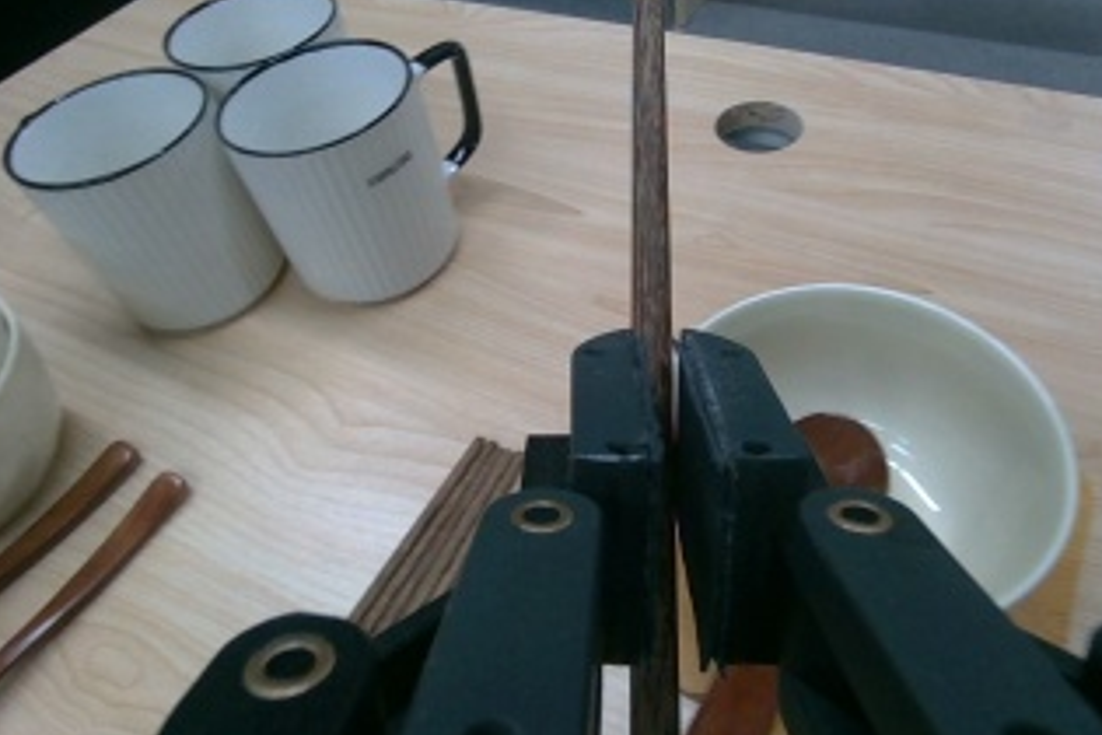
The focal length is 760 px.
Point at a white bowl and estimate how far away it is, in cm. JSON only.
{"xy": [879, 358], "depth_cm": 26.9}
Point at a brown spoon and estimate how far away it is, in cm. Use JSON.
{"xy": [82, 586], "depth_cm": 28.8}
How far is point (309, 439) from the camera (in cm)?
32.9
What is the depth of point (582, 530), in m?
0.068
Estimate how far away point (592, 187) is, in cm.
41.7
